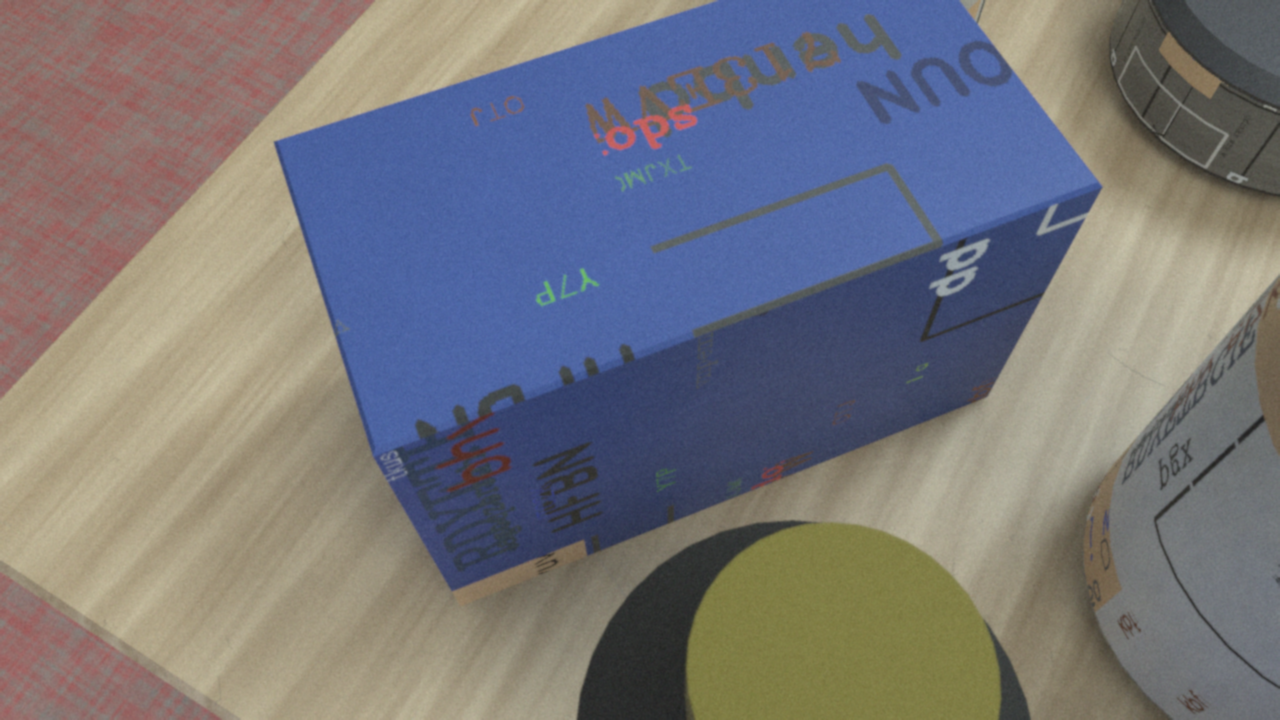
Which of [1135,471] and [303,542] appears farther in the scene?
[303,542]

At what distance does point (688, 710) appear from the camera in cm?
11.2

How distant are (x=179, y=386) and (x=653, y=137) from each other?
0.136 meters

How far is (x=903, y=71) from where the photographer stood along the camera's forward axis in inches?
7.66

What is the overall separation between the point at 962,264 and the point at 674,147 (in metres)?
0.052

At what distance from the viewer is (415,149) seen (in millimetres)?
189

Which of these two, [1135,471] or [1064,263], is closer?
[1135,471]

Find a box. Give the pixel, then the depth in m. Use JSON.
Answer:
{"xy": [678, 265], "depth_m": 0.176}

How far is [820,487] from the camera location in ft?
0.791

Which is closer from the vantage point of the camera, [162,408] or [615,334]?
[615,334]

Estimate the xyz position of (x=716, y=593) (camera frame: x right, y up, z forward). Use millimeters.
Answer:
(8, -23, 111)

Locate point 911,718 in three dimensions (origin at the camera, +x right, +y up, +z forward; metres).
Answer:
(0.026, -0.034, 0.105)

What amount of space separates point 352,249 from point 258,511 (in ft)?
0.290

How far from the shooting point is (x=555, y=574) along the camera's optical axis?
0.765 feet

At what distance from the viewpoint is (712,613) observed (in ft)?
0.361

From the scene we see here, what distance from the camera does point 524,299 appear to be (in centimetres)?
17.4

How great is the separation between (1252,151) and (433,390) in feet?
0.677

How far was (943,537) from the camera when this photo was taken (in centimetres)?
23.5
